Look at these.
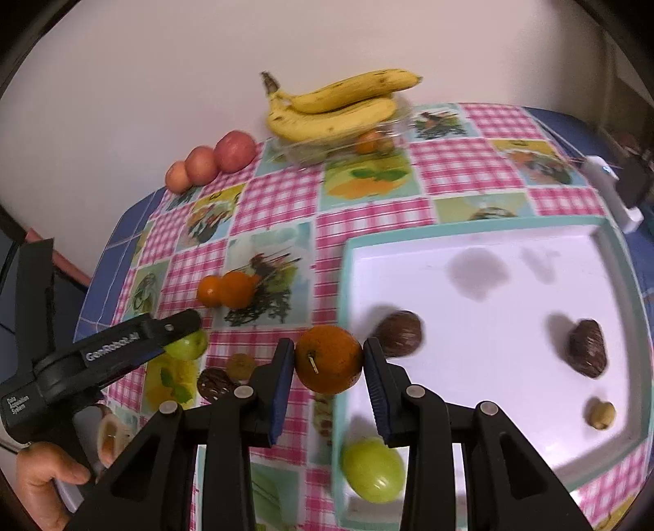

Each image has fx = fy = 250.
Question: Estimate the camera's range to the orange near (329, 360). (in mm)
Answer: ~109 millimetres

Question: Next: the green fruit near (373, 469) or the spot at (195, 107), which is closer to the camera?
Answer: The green fruit near (373, 469)

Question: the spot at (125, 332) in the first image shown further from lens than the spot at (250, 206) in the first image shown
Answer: No

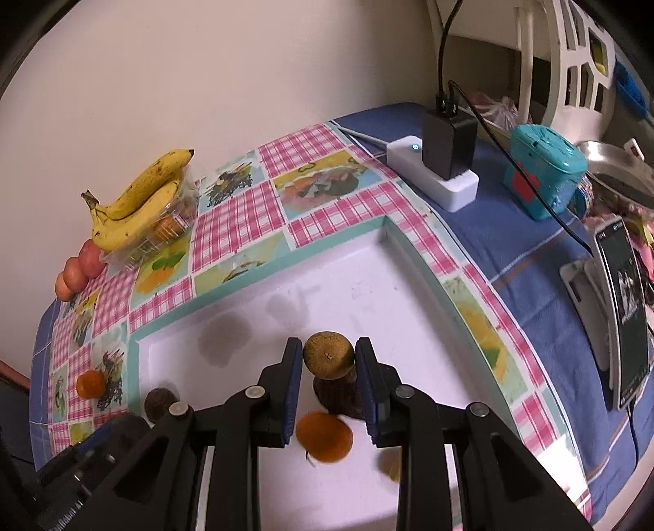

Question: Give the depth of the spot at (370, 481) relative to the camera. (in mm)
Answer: ~125 millimetres

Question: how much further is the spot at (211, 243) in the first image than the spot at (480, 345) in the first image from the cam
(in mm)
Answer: ~158 millimetres

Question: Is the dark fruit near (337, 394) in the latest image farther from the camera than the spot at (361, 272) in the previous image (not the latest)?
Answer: No

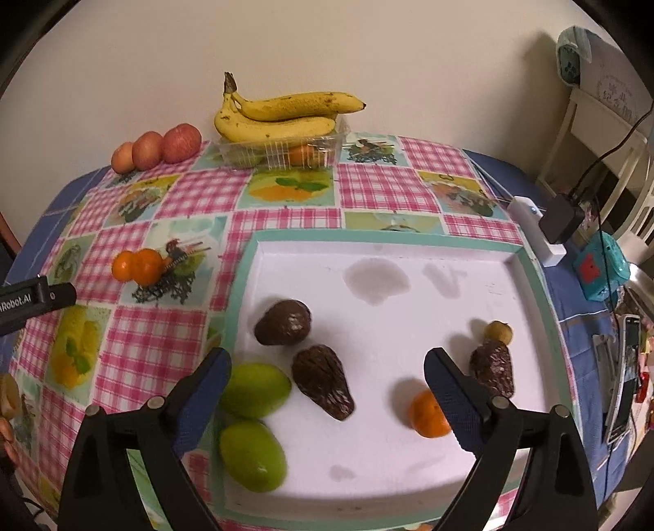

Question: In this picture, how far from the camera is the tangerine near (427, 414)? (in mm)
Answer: ~134 millimetres

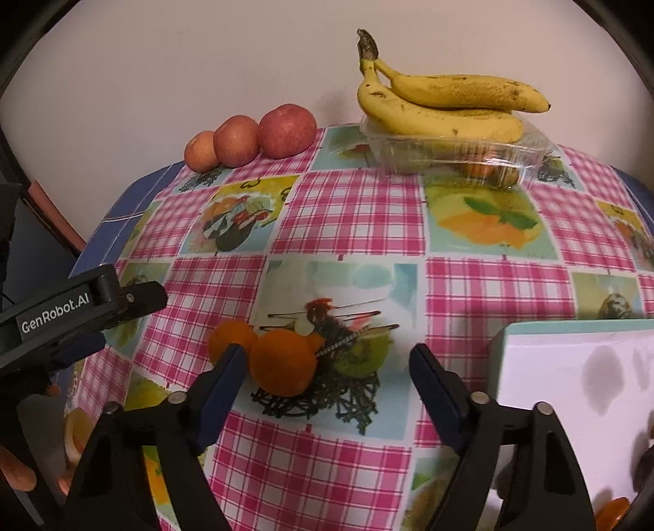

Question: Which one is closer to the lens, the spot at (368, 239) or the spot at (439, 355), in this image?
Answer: The spot at (439, 355)

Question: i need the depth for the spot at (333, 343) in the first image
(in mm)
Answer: ~113 millimetres

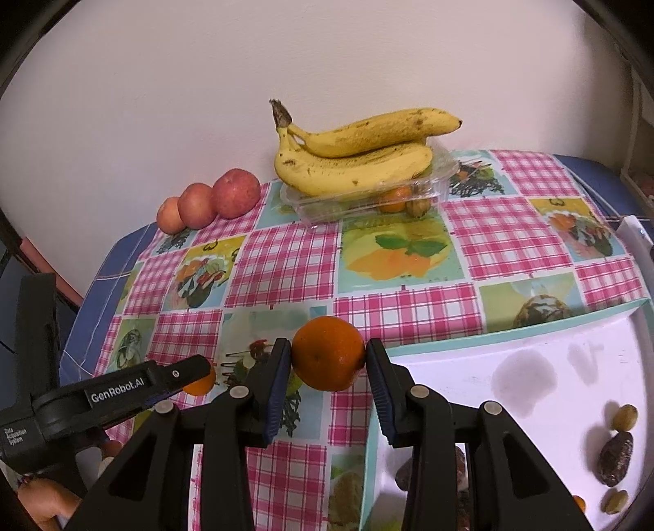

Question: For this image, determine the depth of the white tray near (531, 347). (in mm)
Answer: ~139 millimetres

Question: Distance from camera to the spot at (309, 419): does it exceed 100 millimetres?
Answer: Yes

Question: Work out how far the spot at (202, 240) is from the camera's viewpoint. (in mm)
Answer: ~360 millimetres

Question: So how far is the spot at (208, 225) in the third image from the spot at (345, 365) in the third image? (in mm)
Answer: ~211 millimetres

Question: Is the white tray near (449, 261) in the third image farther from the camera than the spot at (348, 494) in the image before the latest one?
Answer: Yes

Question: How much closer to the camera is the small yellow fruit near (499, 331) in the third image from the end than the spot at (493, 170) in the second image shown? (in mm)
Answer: 76 millimetres

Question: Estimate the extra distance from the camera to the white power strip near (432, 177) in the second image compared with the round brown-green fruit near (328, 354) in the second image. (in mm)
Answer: ~107 millimetres

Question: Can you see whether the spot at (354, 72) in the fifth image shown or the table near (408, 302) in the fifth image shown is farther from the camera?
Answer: The spot at (354, 72) in the fifth image shown

